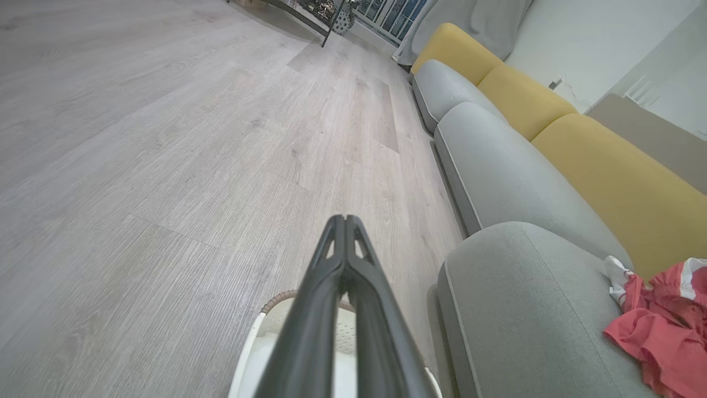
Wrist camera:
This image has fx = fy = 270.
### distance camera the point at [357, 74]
205.5 centimeters.

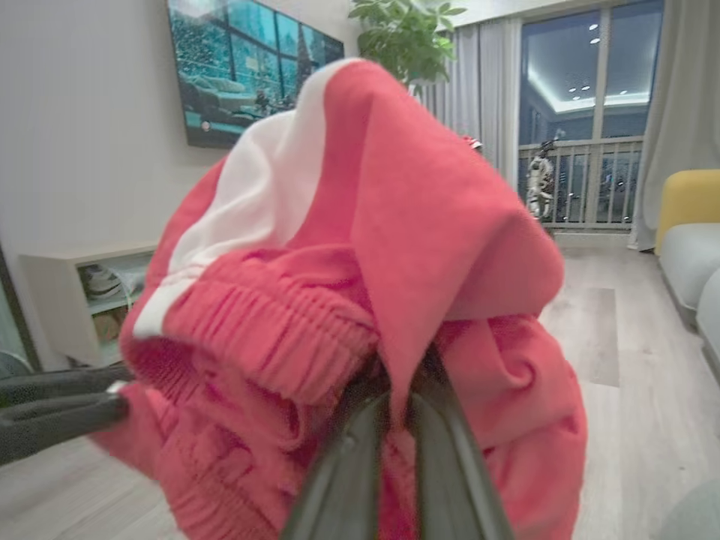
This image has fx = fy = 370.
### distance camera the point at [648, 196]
282.9 centimeters.

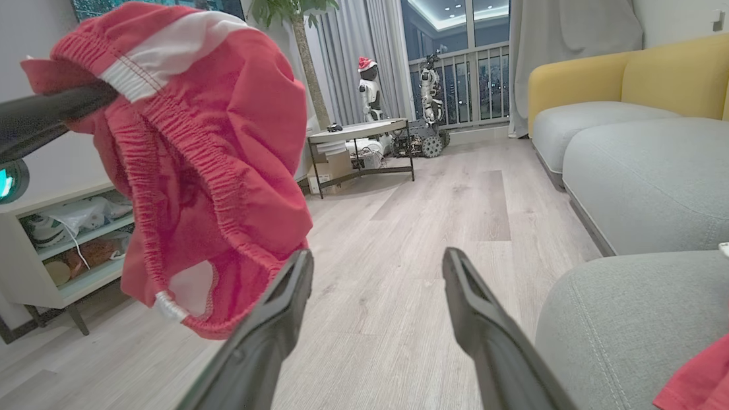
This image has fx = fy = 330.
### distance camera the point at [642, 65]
194.6 centimeters.

